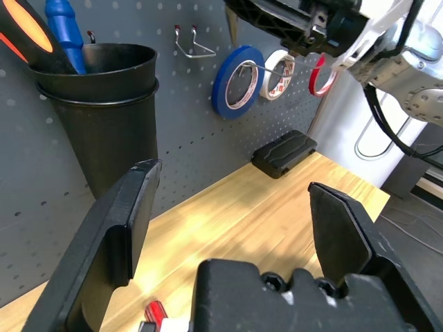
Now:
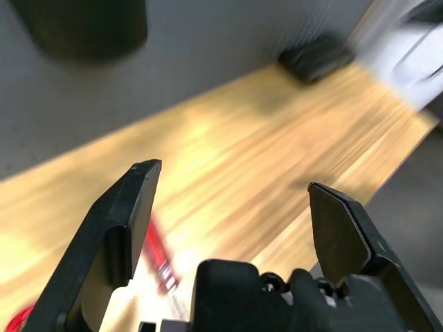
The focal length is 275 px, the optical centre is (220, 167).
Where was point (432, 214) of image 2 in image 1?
[431, 276]
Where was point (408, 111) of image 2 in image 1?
[367, 186]
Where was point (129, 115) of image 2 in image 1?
hidden
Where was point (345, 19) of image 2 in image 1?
[302, 119]
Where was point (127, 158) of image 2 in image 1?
hidden
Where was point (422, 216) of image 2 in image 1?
[422, 279]
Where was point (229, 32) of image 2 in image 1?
[210, 148]
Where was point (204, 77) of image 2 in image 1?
[194, 182]
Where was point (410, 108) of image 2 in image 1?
[369, 183]
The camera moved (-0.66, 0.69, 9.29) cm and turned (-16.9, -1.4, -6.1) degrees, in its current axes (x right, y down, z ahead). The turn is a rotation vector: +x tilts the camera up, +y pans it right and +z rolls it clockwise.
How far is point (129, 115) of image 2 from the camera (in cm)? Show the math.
Match in image 1: hidden, so can't triangulate
Estimated depth ≈ 34.0 cm
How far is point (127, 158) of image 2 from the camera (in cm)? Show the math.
Match in image 1: hidden, so can't triangulate
Estimated depth ≈ 36.5 cm
